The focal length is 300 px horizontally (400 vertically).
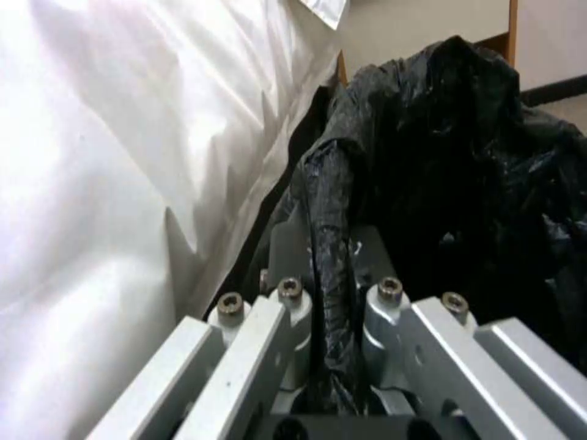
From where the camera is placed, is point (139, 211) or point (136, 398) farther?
point (139, 211)

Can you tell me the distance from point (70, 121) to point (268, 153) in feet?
0.78

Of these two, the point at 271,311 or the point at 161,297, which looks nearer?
the point at 271,311

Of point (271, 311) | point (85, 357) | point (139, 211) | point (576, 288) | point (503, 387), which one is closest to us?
point (503, 387)

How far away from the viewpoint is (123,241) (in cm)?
12.9

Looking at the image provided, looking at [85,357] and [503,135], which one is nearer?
[85,357]

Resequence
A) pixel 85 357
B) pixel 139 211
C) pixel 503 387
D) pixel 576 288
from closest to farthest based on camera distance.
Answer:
pixel 503 387 → pixel 85 357 → pixel 139 211 → pixel 576 288

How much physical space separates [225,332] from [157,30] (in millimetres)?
167

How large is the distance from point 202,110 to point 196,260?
8.3 centimetres

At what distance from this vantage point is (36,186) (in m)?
0.11

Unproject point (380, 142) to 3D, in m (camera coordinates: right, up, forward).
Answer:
(0.045, 0.030, 0.154)

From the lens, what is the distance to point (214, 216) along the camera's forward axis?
0.663 ft

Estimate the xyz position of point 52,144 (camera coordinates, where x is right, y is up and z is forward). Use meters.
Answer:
(-0.092, 0.021, 0.112)

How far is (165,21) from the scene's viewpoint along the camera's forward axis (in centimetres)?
20.4

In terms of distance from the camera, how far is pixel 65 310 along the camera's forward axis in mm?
107

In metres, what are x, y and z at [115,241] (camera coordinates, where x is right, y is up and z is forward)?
(-0.076, -0.007, 0.127)

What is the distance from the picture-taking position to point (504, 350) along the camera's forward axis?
7.7cm

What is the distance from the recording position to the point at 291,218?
131 millimetres

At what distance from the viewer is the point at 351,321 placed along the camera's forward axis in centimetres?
10.4

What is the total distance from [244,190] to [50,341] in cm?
17.5

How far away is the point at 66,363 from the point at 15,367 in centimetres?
1.4

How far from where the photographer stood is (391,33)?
0.72 meters

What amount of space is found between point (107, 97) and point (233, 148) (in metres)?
0.10
